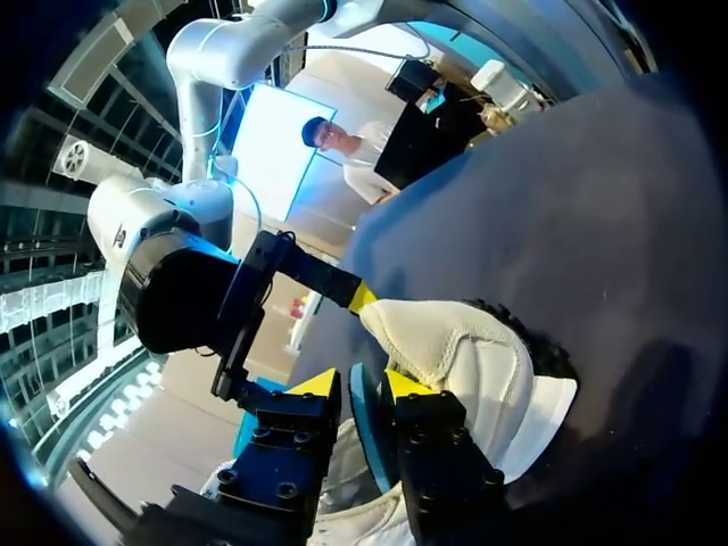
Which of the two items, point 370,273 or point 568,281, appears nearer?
point 568,281

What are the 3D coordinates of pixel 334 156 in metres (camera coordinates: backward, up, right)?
(-1.884, 1.055, -0.237)

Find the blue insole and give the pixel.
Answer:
[366, 430]

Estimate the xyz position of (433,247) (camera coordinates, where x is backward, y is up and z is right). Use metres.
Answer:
(-0.328, 0.044, 0.101)

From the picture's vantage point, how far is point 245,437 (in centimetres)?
35.1

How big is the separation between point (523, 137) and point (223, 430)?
2691mm

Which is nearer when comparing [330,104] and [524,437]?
[524,437]

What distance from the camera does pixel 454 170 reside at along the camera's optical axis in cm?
36.0

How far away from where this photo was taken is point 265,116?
134.6cm

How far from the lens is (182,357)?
6.251 ft

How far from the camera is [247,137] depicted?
144.0cm

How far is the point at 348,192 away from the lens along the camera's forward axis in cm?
202.0

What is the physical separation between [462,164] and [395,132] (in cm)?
52.3

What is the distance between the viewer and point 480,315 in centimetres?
9.6

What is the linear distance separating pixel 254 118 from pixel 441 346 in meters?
1.92

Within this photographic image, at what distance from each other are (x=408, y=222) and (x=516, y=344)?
39.8 cm

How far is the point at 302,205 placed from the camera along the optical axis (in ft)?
6.62

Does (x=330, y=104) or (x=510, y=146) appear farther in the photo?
(x=330, y=104)
